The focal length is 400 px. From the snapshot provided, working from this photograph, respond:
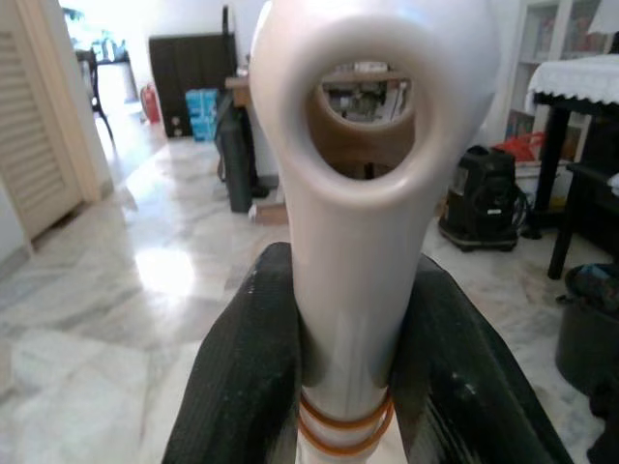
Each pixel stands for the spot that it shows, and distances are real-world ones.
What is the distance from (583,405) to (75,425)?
1.228 meters

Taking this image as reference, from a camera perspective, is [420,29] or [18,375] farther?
[18,375]

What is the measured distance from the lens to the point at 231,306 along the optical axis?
3.08 inches

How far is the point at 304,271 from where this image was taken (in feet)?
0.211

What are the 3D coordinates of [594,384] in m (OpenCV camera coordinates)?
(0.672, 0.367, 0.939)

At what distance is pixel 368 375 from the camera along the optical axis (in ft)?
0.253

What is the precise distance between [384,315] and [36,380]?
1.331 meters

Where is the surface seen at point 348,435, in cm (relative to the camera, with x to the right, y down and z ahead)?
(0.8, 4.7, 8.9)

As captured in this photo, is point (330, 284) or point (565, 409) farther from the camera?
point (565, 409)

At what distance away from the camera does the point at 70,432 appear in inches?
36.67

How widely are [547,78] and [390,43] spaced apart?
166.4 centimetres

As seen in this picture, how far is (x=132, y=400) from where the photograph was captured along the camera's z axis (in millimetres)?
1005

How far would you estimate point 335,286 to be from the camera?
0.062 m

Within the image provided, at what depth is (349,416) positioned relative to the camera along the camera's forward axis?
0.084 m

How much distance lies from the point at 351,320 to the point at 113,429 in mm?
1100

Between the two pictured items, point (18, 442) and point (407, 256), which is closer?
point (407, 256)

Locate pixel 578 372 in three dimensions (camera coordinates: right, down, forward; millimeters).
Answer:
(654, 349, 967)

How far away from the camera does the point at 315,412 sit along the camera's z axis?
0.082m

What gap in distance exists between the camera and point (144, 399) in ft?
3.302
